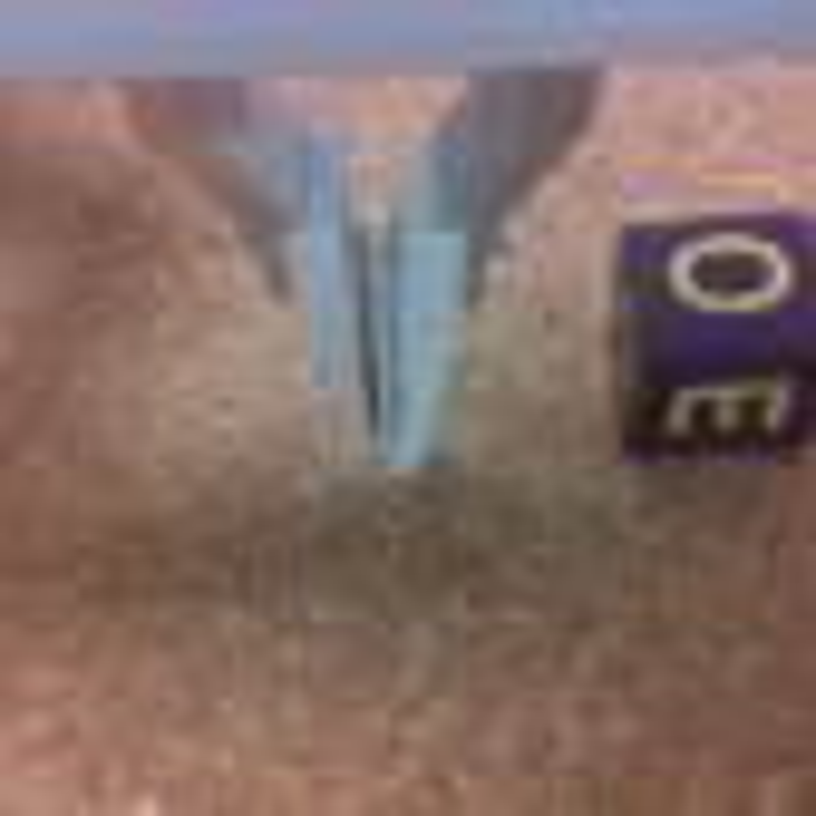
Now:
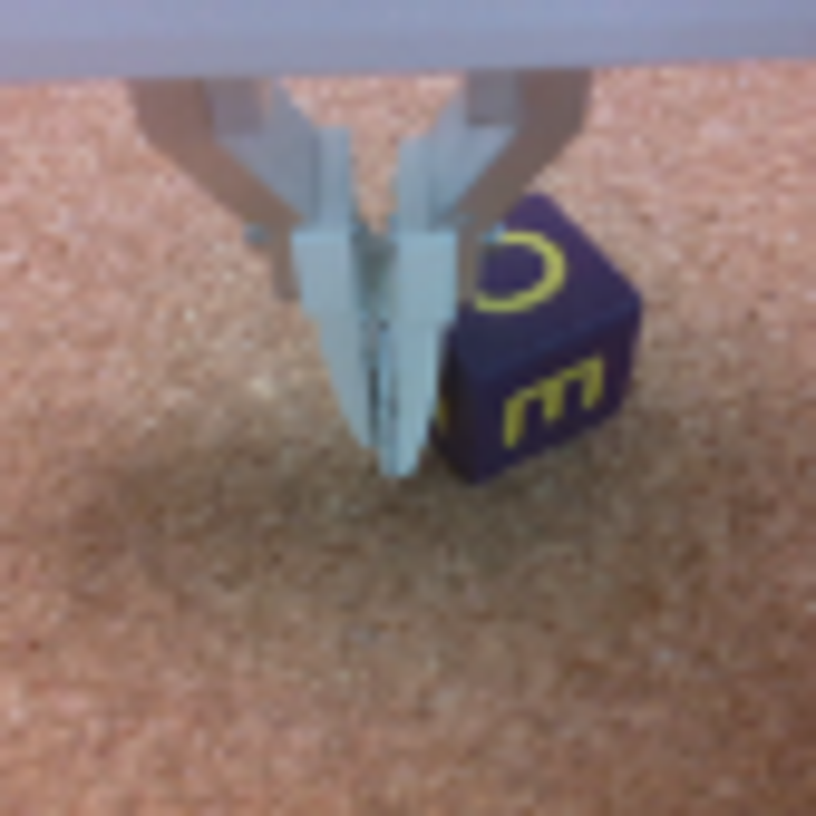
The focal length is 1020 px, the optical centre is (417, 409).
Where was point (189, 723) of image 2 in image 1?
[635, 648]
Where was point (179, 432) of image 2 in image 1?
[569, 385]
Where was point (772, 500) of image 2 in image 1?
out of view
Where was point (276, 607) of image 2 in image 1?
[697, 548]
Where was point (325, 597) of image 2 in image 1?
[743, 542]
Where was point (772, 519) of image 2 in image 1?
out of view
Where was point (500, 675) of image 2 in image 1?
out of view
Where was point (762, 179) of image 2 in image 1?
out of view
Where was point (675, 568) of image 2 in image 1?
out of view
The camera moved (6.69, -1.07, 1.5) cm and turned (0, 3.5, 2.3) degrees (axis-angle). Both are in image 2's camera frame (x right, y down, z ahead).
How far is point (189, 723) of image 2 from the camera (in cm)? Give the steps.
Same point in image 1: (635, 648)
Lens distortion: small
Corrected for the turn = (635, 648) rotated by (0, -3.5, -2.3) degrees = (580, 638)
Disparity in x = 580 - 189 = 391 px
Pixels from centre = 580 - 417 = 163 px
Depth = (focal length * move right - pixels from centre * move ahead) / disparity = (1020 * 6.69 - 163 * 1.5) / 391 = (6823.8 - 244.5) / 391 = 6579.3 / 391 = 16.8 cm
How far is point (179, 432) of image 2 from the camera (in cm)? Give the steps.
Same point in image 1: (569, 385)
Lens distortion: small
Corrected for the turn = (569, 385) rotated by (0, -3.5, -2.3) degrees = (505, 380)
Disparity in x = 505 - 179 = 326 px
Pixels from centre = 505 - 417 = 88 px
Depth = (focal length * move right - pixels from centre * move ahead) / disparity = (1020 * 6.69 - 88 * 1.5) / 326 = (6823.8 - 132) / 326 = 6691.8 / 326 = 20.5 cm
